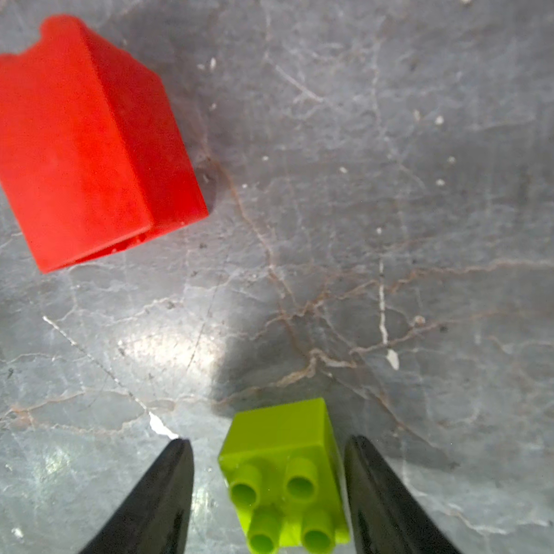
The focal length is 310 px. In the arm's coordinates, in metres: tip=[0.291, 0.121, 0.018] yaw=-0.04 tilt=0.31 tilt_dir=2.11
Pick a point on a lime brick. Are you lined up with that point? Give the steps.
Lime brick: at (283, 475)
Where the gripper would land: (270, 452)
Gap right in the image ≈ 0.005 m
Gap up in the image ≈ 0.001 m
Image right, in the arm's axes = (cos(yaw), sin(yaw)) = (cos(-0.04), sin(-0.04)) = (0.999, -0.040)
Image up, in the arm's axes = (-sin(yaw), cos(yaw)) = (0.040, 0.999)
Move = gap right * image right + gap up * image up = 0.005 * (0.999, -0.040) + 0.001 * (0.040, 0.999) = (0.005, 0.001) m
Goal = tip + move = (0.291, 0.121) + (0.005, 0.001) = (0.296, 0.122) m
Length of the move = sqrt(0.005^2 + 0.001^2) = 0.005 m
Lined up (within 0.02 m)? 0.005 < 0.02, so yes
